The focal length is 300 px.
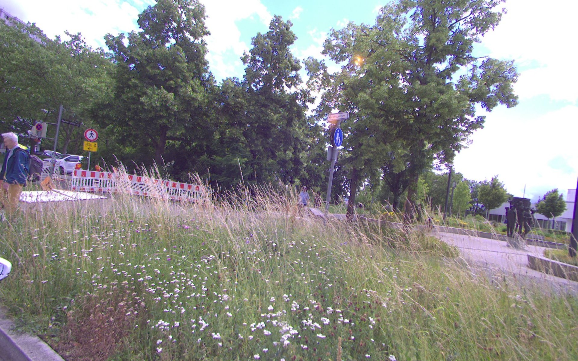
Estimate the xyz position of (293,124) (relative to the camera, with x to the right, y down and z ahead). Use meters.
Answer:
(0.21, -4.02, 19.54)

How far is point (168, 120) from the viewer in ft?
50.4

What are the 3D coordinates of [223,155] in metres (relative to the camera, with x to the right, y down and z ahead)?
(-3.93, -1.88, 17.56)

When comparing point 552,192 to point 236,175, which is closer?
point 236,175

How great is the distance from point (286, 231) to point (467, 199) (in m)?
43.9

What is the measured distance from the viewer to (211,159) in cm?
1805

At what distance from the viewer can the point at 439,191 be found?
229 feet

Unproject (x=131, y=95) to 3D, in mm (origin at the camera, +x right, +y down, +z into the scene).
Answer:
(-8214, -4606, 15323)

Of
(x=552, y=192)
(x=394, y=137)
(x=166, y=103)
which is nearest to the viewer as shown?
(x=394, y=137)

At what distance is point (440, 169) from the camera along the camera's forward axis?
26.5 metres

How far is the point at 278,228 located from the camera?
5237 millimetres

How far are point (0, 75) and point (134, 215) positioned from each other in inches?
1612

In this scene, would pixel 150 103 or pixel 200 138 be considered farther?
pixel 200 138

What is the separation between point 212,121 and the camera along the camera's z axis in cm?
1932

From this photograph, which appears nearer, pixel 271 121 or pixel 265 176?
pixel 271 121

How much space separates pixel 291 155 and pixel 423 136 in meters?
10.4

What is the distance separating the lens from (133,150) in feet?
70.0

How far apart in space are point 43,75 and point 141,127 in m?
22.7

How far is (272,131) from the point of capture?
841 inches

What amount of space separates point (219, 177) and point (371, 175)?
28.7ft

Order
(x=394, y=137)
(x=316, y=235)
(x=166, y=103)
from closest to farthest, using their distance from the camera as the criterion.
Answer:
1. (x=316, y=235)
2. (x=394, y=137)
3. (x=166, y=103)

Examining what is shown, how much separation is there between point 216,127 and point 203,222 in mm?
15181

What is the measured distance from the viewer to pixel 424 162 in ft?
37.7
